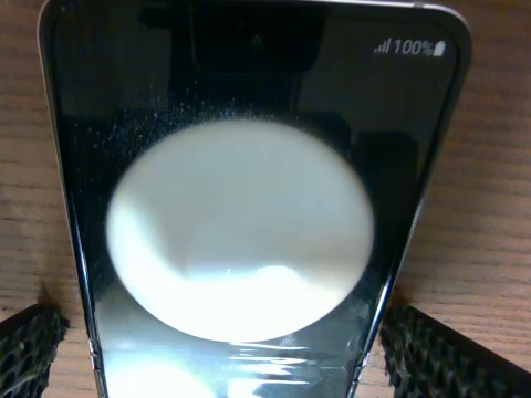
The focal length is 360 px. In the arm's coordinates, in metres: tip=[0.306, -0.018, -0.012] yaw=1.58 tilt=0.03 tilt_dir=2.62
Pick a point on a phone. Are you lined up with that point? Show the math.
Phone: at (342, 70)
Where the gripper would land: (219, 326)
Offset right in the picture ≈ 0.020 m
Offset up in the picture ≈ 0.065 m
Picture right, in the arm's axes = (cos(yaw), sin(yaw)) = (cos(1.58), sin(1.58)) = (-0.009, 1.000)
Picture up, in the arm's axes = (-sin(yaw), cos(yaw)) = (-1.000, -0.009)
Move = offset right × picture right + offset up × picture up = 0.020 × (-0.009, 1.000) + 0.065 × (-1.000, -0.009) = (-0.065, 0.019) m
Target = tip + move = (0.306, -0.018) + (-0.065, 0.019) = (0.241, 0.001) m
Distance to move = √((-0.065)² + 0.019²) = 0.068 m
Lined up (within 0.02 m)? 0.068 ≥ 0.02, so no
